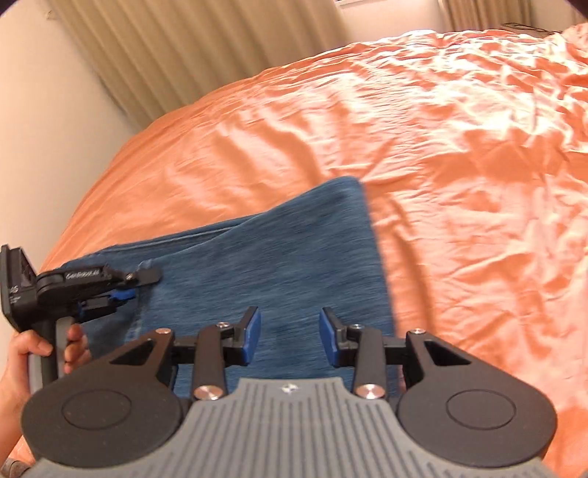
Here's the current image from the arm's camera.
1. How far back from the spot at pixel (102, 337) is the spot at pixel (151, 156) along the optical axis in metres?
By about 0.33 m.
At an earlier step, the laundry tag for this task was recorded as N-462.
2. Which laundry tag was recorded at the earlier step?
Laundry tag N-462
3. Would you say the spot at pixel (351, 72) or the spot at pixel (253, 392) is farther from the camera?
The spot at pixel (351, 72) sits farther back.
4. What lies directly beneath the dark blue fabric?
A shiny, wrinkled orange cover
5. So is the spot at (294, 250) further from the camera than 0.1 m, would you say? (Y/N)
Y
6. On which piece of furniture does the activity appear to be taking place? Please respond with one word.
Bed
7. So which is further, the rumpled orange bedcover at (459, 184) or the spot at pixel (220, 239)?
The spot at pixel (220, 239), I'd say.
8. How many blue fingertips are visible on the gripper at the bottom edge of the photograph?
There are two blue fingertips on that gripper.
